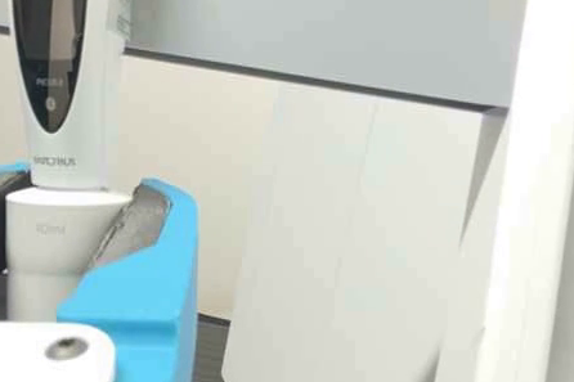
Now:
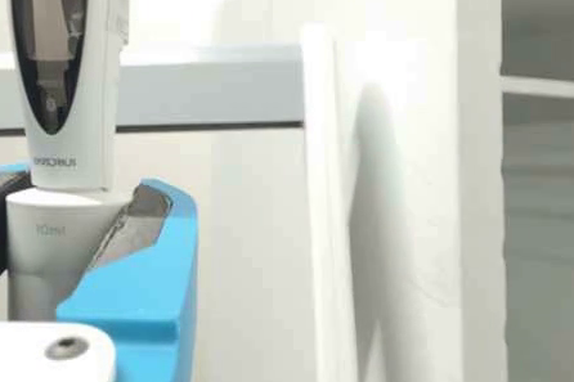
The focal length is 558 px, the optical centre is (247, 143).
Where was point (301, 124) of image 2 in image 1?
[498, 108]
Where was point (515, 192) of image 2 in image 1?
out of view
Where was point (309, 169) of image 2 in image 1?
[502, 203]
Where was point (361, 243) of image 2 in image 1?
hidden
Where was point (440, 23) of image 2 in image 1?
out of view
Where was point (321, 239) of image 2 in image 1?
[501, 338]
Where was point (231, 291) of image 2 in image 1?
[274, 257]
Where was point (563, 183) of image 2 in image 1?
out of view
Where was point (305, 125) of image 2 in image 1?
[509, 118]
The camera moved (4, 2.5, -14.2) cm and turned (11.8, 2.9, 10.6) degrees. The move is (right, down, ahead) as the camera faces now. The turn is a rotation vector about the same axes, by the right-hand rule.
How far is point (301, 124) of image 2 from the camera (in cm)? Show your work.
Match in image 1: (498, 108)
Lens distortion: small
With the camera's turn undone = (498, 108) rotated by (-11.8, -2.9, -10.6) degrees = (465, 180)
Disparity in x = 465 − 301 = 164 px
Pixels from centre = 465 − 247 = 218 px
Depth = (focal length × move right − pixels from centre × move ahead) / disparity = (558 × 4 − 218 × (-14.2)) / 164 = (2232 − (-3095.6)) / 164 = 5327.6 / 164 = 32.5 cm
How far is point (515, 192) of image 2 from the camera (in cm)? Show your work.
Match in image 1: out of view, so can't triangulate
Depth by eye ≈ 59.1 cm
